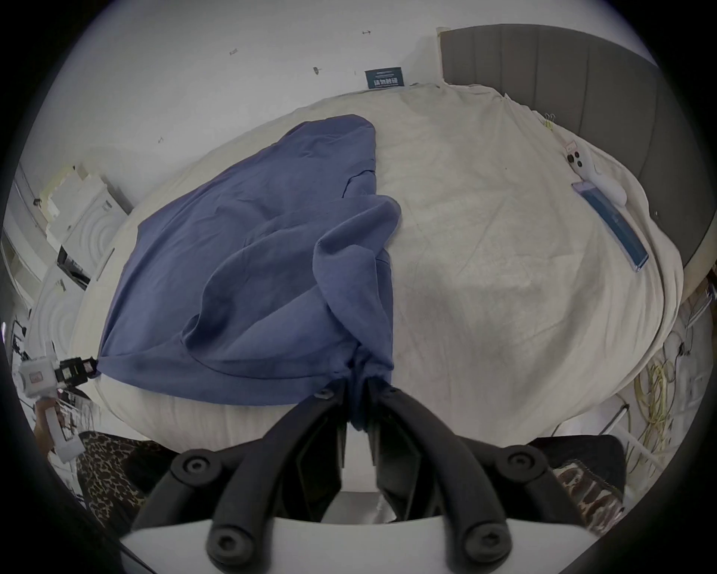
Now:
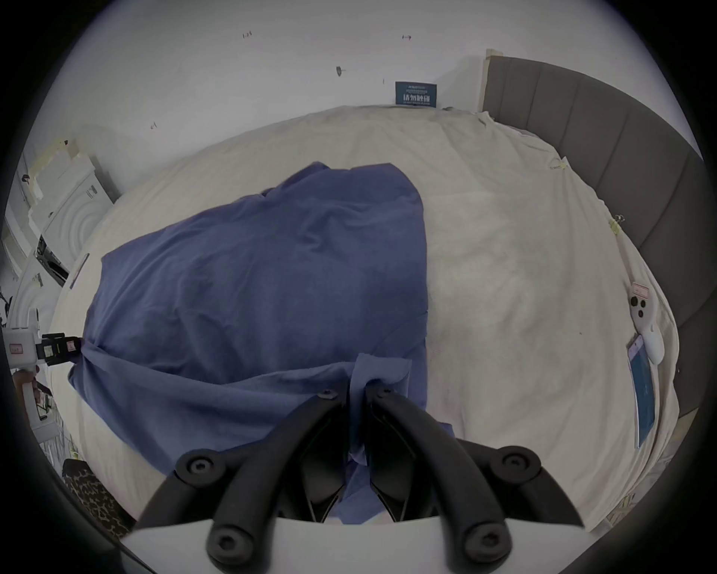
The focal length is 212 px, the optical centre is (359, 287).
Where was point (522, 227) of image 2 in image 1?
[447, 127]
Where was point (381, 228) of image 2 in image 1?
[347, 140]
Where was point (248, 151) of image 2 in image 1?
[254, 138]
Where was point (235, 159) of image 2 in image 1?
[245, 144]
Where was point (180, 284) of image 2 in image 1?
[218, 199]
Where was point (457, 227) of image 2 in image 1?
[397, 133]
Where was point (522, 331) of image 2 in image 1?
[444, 163]
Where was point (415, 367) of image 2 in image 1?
[366, 178]
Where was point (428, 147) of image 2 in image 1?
[385, 105]
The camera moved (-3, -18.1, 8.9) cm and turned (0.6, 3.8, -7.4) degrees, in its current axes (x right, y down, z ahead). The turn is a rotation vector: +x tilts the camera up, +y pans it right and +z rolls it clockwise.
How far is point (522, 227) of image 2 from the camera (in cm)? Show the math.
In image 1: (447, 127)
Lens distortion: too large to triangulate
Estimated depth ≈ 20.3 cm
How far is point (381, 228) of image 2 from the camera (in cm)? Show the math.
In image 1: (347, 140)
Lens distortion: too large to triangulate
Estimated depth ≈ 20.5 cm
